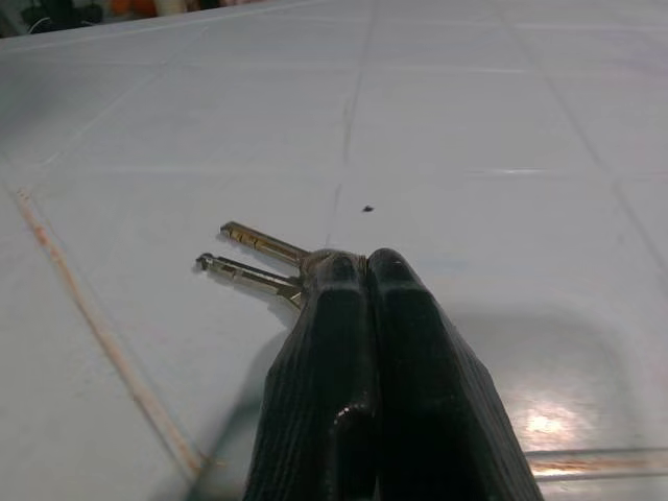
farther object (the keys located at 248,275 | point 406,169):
point 406,169
